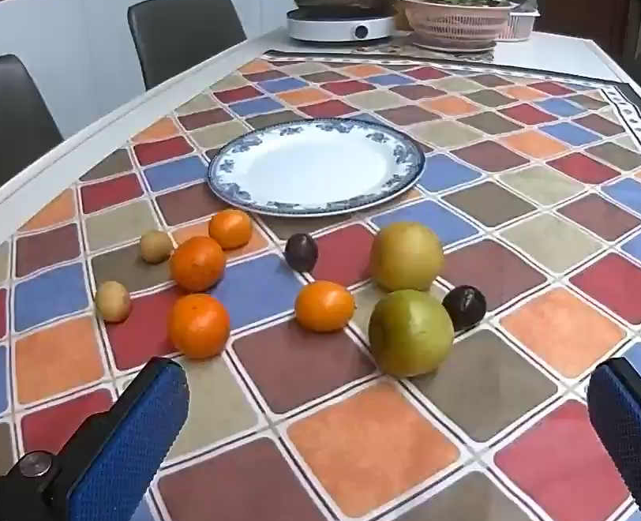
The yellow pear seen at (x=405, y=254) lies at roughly 30.9 cm from the camera.
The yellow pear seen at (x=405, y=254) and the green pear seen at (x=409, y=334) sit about 7.2 cm from each other.
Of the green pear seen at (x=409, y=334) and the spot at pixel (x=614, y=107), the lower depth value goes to the green pear seen at (x=409, y=334).
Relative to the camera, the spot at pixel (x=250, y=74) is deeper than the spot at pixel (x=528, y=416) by 57.0 cm.
